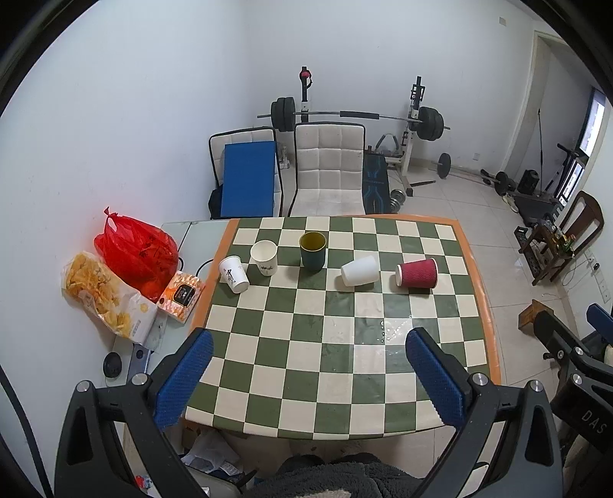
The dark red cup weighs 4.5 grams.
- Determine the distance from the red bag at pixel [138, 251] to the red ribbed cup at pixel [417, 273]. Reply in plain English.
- Measured in 3D, the distance from the red bag at pixel [138, 251] to the red ribbed cup at pixel [417, 273] is 79.9 centimetres.
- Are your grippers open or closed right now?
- Both of the grippers in view are open.
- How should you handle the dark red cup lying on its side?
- Grip it gently around its sides so it doesn't get crushed or roll away, then set it upright.
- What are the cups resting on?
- The green and white checkered tabletop
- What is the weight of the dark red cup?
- 4.5 grams
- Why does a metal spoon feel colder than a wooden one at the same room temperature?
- Metal conducts heat away from your hand faster than wood does.
